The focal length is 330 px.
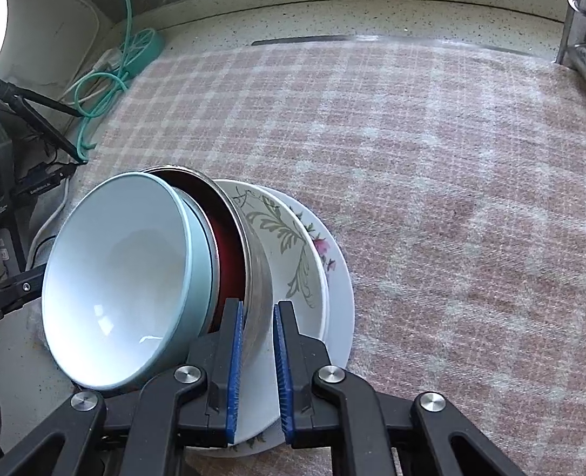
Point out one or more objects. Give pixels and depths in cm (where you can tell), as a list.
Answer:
- blue bowl (122,283): 16.4 cm
- steel bowl (259,283)

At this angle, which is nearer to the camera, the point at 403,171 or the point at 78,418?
the point at 78,418

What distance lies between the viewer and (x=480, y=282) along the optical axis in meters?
0.197

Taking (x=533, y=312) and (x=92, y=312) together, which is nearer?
(x=92, y=312)

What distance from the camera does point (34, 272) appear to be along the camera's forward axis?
0.158 meters

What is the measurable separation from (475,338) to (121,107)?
1.557 ft

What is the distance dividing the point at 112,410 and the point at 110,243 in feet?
0.398

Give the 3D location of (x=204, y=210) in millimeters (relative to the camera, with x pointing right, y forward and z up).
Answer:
(-40, 148, 13)

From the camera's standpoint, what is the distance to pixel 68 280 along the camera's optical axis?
0.157m

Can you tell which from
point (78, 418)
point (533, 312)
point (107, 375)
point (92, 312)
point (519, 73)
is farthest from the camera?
point (519, 73)

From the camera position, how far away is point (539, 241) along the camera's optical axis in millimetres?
188

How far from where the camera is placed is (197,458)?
214 millimetres

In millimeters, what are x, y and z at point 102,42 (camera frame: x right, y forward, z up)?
(-391, 530, 415)

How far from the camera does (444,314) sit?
199 millimetres

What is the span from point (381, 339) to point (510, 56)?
0.941ft

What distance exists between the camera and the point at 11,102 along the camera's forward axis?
0.345 metres

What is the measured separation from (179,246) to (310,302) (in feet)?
0.263

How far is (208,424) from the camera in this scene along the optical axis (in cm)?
6.5
